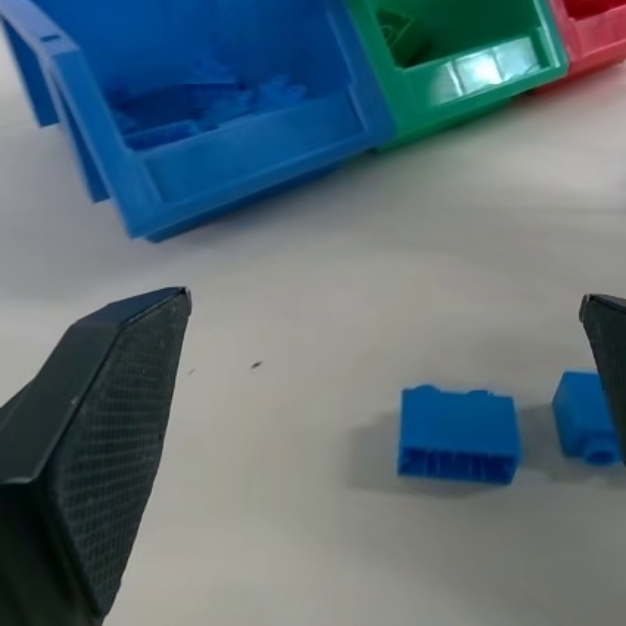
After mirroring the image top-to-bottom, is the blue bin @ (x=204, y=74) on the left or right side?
Left

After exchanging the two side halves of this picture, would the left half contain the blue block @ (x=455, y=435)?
Yes

